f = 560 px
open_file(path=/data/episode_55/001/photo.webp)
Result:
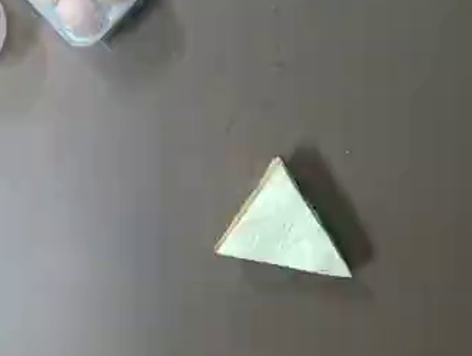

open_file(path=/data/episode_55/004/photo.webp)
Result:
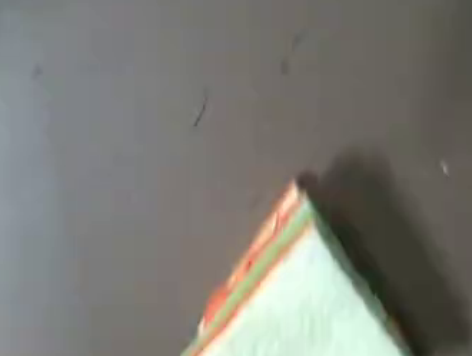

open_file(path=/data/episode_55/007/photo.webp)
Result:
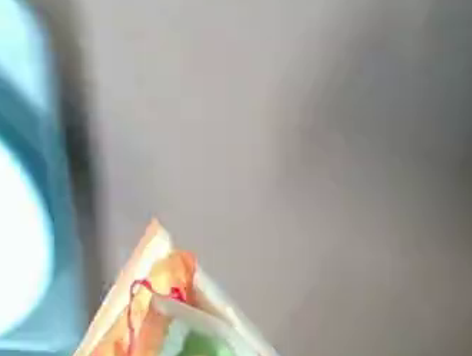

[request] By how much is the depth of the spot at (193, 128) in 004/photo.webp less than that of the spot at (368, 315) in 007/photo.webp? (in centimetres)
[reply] 6.2 cm.
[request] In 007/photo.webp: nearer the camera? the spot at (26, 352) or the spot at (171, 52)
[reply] The spot at (171, 52).
